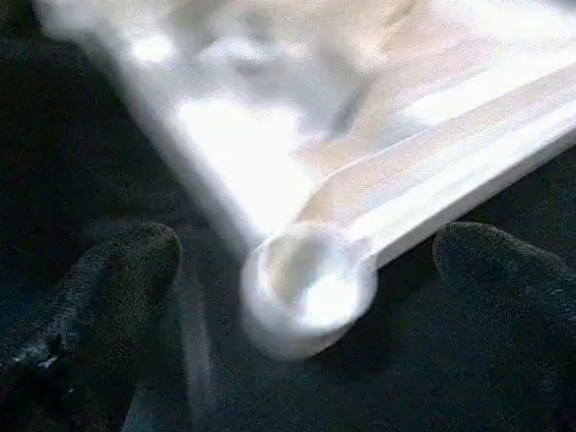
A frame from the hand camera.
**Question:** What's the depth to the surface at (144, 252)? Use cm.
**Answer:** I'd estimate 8.0 centimetres.

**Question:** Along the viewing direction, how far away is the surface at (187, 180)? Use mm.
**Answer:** About 237 millimetres from the camera.

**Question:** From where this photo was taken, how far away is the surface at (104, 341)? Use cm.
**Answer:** Somewhere near 6.6 centimetres.

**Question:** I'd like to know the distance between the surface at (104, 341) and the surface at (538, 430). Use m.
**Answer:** That's roughly 0.072 metres.

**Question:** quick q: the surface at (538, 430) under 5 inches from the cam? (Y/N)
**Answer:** Y

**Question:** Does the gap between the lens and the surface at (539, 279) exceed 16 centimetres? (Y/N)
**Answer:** N

